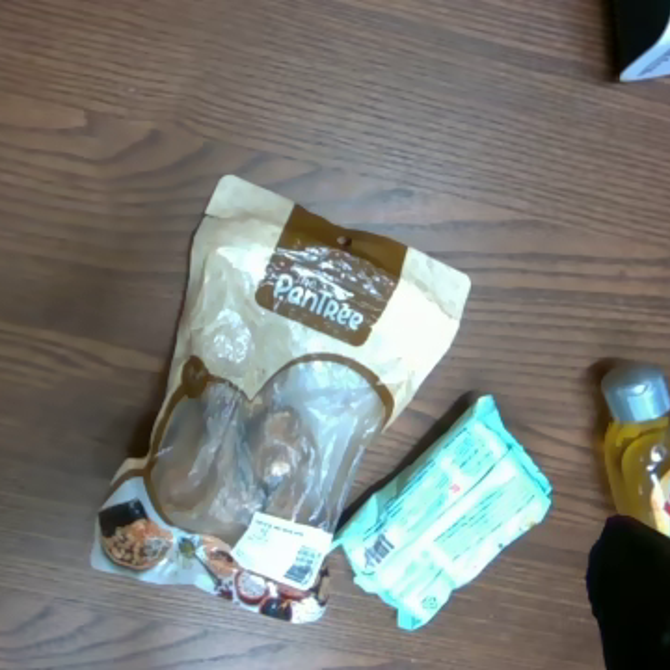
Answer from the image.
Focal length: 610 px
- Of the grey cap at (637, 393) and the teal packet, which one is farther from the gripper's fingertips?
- the grey cap
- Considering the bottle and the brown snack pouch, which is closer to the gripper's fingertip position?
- the brown snack pouch
